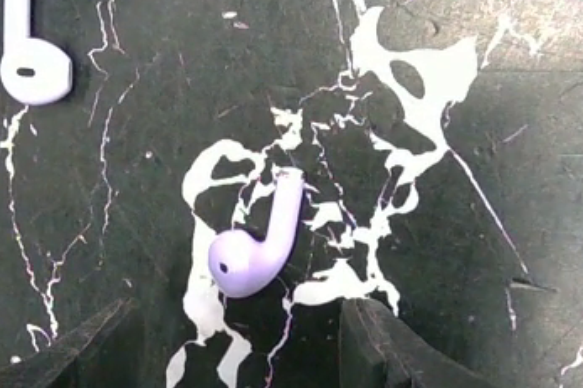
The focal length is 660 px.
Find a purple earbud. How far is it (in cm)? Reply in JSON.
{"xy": [244, 262], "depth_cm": 15.6}
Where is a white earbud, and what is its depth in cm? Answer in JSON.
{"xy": [34, 69], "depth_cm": 15.6}
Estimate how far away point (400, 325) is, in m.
0.12
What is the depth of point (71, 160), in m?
0.17
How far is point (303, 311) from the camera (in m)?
0.16
